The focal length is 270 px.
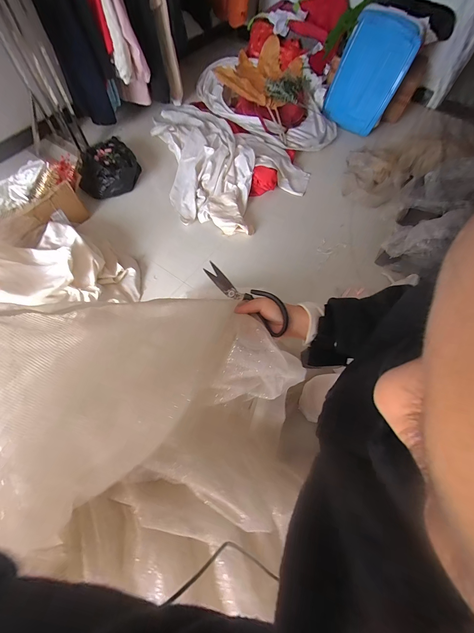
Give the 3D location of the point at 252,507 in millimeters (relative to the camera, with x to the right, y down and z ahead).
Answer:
(30, 379, 542)

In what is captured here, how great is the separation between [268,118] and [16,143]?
5.664 feet

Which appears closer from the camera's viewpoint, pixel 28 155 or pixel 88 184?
pixel 88 184

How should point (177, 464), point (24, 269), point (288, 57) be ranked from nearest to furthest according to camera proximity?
point (177, 464) → point (24, 269) → point (288, 57)

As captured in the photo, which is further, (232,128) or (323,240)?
(232,128)

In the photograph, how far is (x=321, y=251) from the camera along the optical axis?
63.75 inches

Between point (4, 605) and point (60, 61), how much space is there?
2.275 metres

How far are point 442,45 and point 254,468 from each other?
2.741m

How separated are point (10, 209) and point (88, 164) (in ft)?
1.753

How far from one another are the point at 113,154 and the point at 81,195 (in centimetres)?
34.1

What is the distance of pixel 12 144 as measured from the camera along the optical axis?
1847 millimetres

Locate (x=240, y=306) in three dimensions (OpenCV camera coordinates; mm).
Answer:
(5, -17, 456)

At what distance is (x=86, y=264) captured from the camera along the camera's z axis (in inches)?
54.27

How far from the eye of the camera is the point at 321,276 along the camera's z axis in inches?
65.38

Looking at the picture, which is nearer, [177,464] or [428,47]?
[177,464]

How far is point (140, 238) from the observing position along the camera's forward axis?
1.704 meters

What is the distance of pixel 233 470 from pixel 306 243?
1.469 m

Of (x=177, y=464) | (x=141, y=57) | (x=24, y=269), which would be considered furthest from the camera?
(x=141, y=57)

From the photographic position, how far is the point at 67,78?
1599 mm

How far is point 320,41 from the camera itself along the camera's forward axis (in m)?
1.685

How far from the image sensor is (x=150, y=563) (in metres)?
0.492

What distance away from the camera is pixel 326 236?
169.9 centimetres

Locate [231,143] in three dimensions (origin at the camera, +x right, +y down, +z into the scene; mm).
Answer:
(-33, -1110, 1754)
